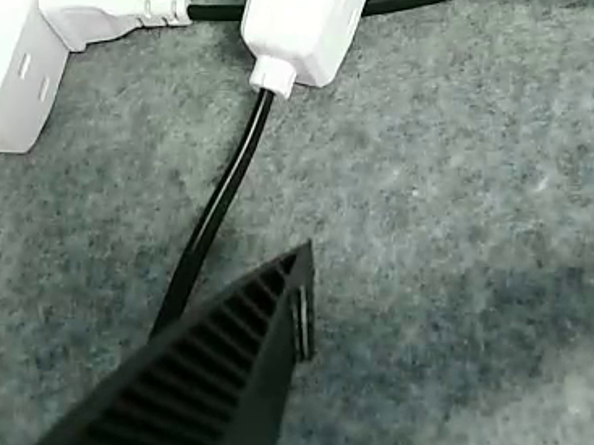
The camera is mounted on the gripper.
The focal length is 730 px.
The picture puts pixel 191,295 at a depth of 182 mm.
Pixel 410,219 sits 172 mm from the camera.
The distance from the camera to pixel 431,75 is 182 mm.
